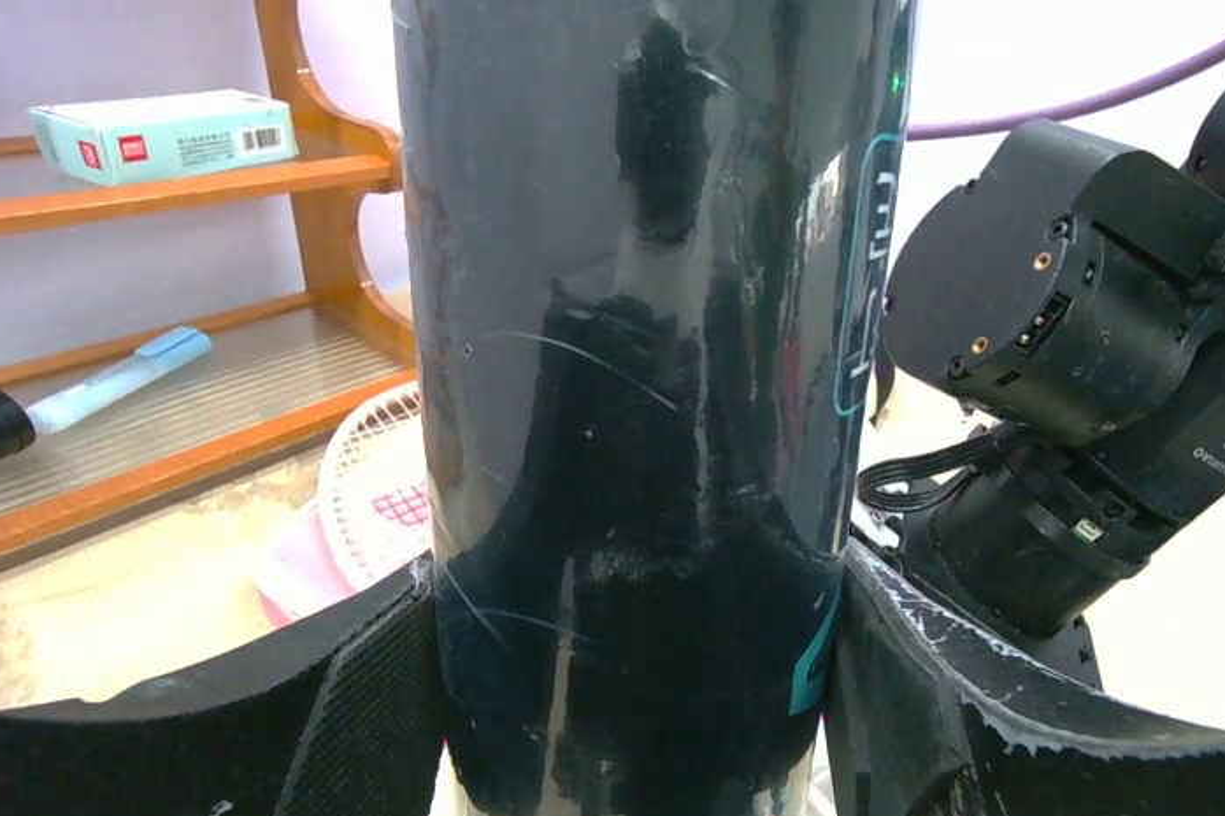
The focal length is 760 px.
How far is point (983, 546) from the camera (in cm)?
24.3
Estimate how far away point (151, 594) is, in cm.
36.3
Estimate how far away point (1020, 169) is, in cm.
18.5
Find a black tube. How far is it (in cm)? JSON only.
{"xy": [646, 316], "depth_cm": 7.9}
